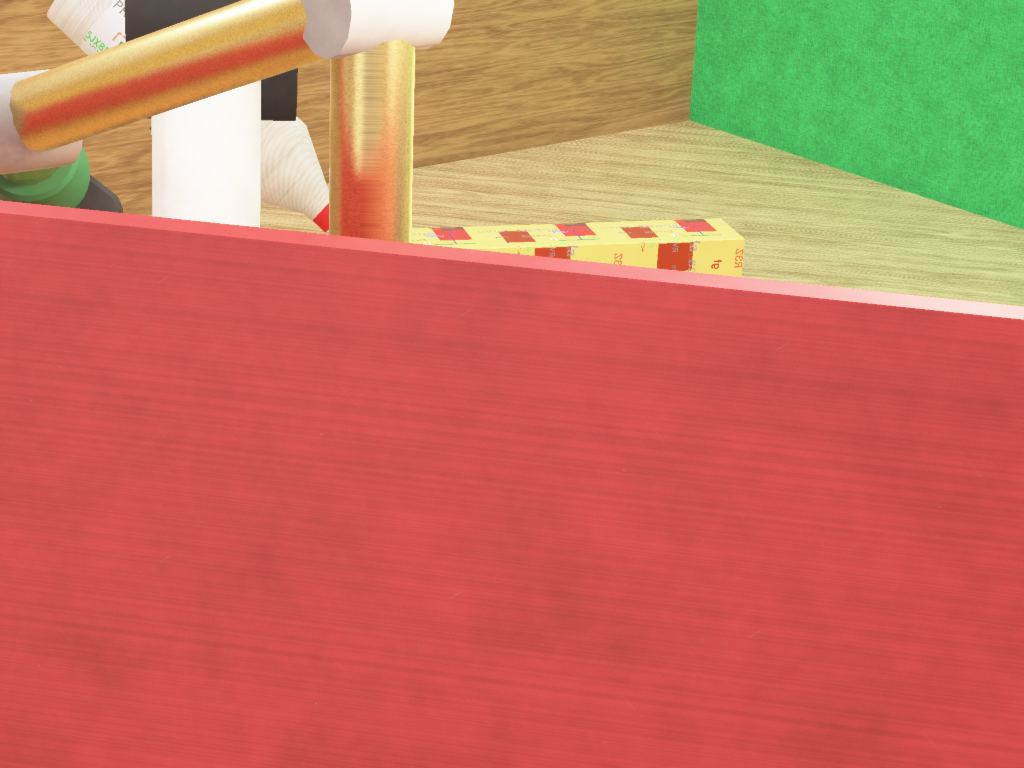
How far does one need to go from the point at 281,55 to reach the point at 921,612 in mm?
450

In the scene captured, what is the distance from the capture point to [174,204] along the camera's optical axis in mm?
1750

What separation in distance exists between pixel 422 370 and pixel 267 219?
13.365 feet

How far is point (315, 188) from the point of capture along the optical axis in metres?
2.046

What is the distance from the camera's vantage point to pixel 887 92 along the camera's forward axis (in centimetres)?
564.6

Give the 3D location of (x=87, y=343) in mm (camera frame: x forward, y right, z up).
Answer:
(1196, -222, 21)

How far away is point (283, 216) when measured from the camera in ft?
17.120

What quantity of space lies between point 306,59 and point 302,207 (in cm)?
82.1

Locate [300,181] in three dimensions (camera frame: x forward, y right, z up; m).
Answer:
(2.036, -0.189, 0.181)

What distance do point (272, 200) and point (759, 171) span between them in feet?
12.569

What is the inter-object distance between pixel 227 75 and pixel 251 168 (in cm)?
50.6

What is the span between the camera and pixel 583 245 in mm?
1762

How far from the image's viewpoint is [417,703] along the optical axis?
1.235 meters

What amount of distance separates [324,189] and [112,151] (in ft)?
10.212

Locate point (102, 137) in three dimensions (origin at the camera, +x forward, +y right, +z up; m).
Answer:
(5.037, -0.903, 0.544)

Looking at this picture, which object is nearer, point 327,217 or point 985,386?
point 985,386

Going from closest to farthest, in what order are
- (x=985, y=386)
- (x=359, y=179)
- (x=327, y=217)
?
(x=985, y=386) → (x=359, y=179) → (x=327, y=217)

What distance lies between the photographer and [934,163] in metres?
5.575

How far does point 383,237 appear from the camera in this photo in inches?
48.75

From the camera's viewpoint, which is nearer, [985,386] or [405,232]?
[985,386]

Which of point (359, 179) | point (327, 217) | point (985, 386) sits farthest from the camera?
point (327, 217)

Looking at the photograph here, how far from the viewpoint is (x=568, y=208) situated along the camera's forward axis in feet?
17.668
